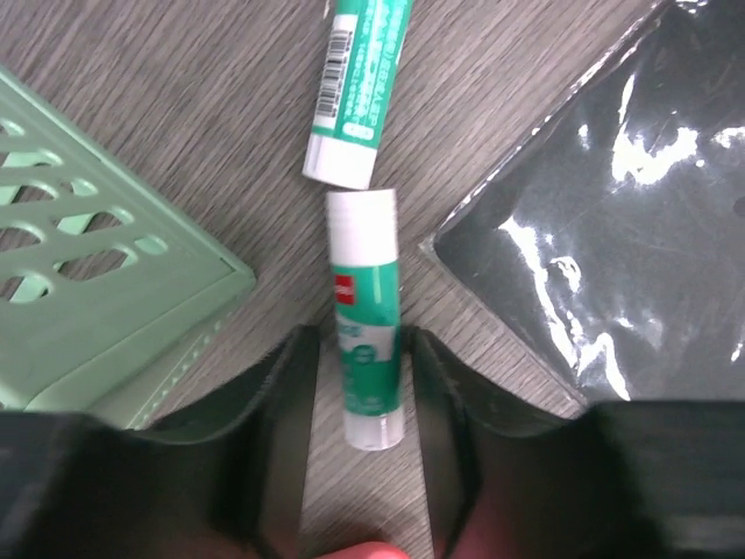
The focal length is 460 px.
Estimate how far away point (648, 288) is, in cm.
13.8
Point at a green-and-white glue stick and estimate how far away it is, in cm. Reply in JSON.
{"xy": [368, 32], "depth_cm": 11.4}
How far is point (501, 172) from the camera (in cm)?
13.6
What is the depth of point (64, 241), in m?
0.100
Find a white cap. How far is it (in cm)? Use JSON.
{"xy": [342, 163], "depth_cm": 12.3}
